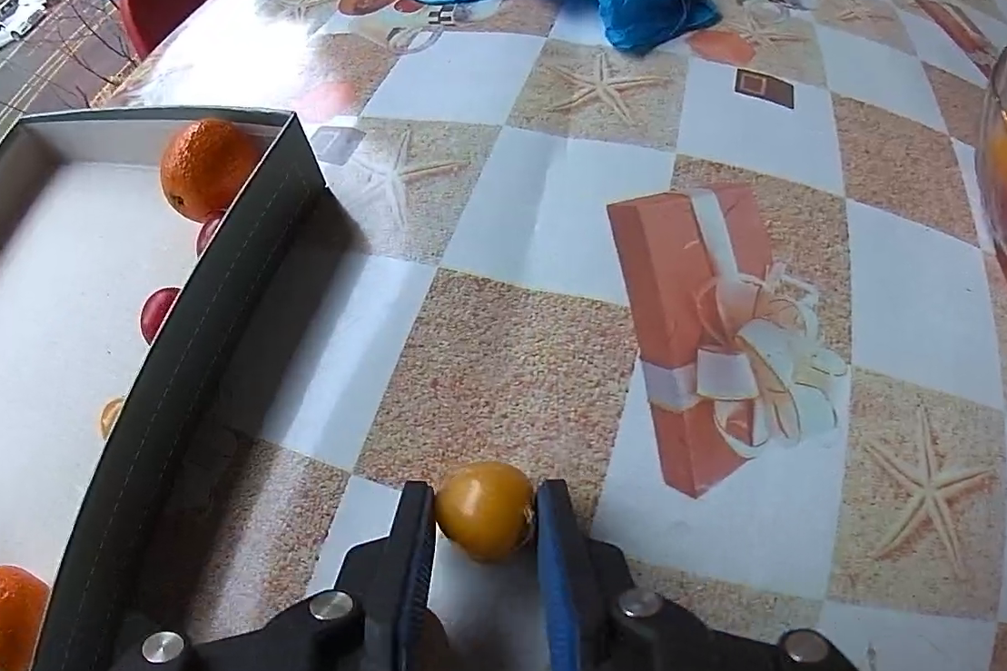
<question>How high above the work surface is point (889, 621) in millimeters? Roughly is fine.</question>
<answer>Its height is 0 mm.</answer>
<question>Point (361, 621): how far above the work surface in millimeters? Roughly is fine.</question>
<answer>Its height is 51 mm.</answer>
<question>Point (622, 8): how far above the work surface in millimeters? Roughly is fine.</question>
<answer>Its height is 17 mm.</answer>
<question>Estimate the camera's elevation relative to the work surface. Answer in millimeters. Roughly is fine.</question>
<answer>The camera is at 134 mm.</answer>
